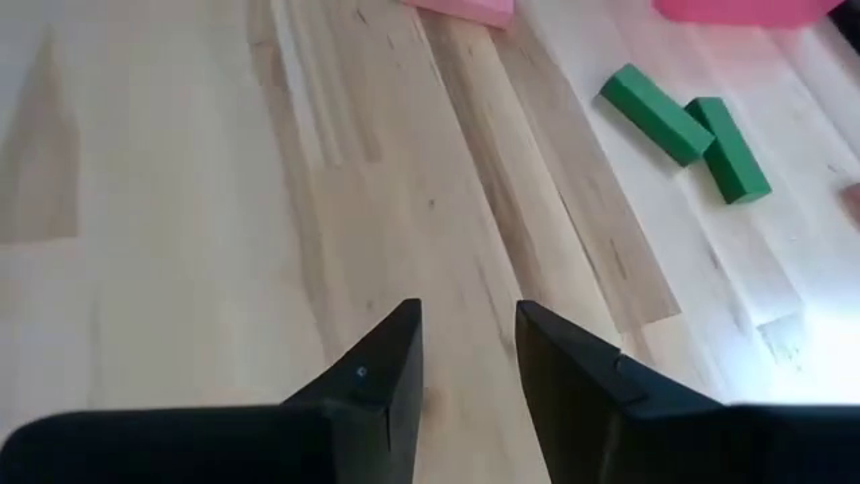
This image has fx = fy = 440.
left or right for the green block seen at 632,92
Right
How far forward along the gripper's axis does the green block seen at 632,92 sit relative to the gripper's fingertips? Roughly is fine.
Approximately 20 cm
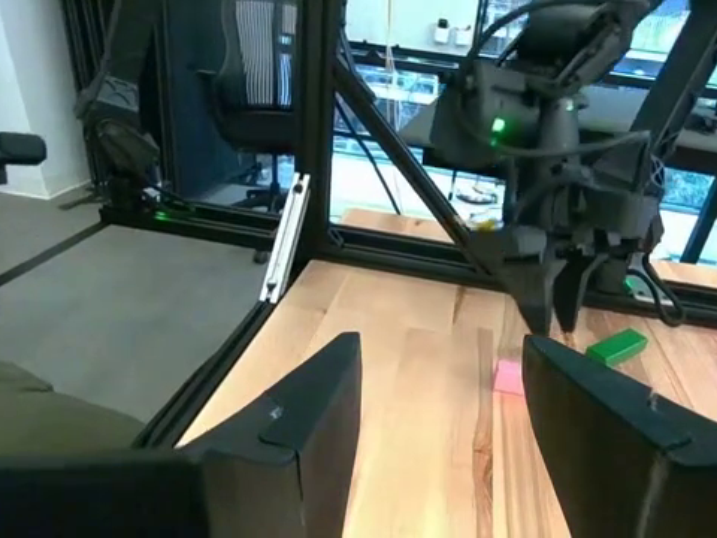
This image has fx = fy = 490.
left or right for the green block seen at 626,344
Right
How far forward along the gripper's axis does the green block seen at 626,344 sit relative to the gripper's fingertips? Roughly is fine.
Approximately 34 cm
